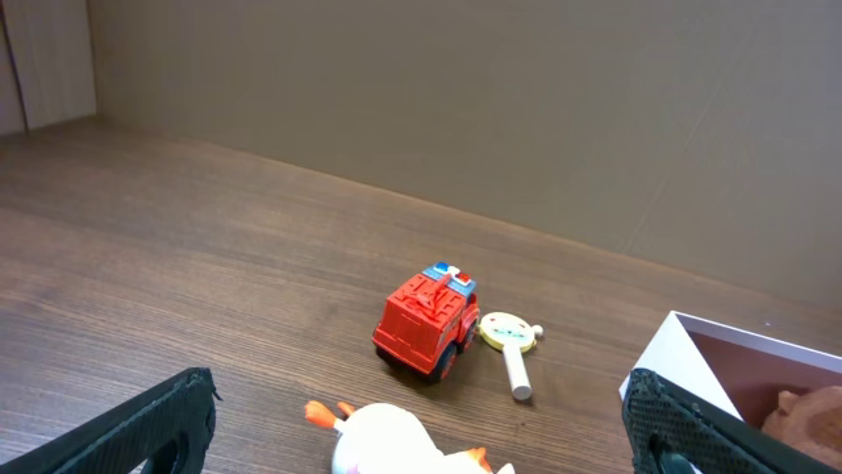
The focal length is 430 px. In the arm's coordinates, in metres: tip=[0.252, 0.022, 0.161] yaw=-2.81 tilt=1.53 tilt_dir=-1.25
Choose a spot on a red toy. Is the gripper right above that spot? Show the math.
Red toy: at (430, 314)
Spot straight below the gripper: below the picture
Offset right in the picture ≈ 0.034 m
Offset up in the picture ≈ 0.168 m
Picture right, in the arm's axes = (cos(yaw), sin(yaw)) = (cos(-2.81), sin(-2.81)) = (-0.946, -0.326)
Picture up, in the arm's axes = (-sin(yaw), cos(yaw)) = (0.326, -0.946)
Move = offset right × picture right + offset up × picture up = 0.034 × (-0.946, -0.326) + 0.168 × (0.326, -0.946) = (0.023, -0.170) m
New position = tip + move = (0.252, 0.022) + (0.023, -0.170) = (0.275, -0.148) m
Distance to move = √(0.023² + (-0.170)²) = 0.172 m
Lined up (within 0.02 m)? 0.172 ≥ 0.02, so no
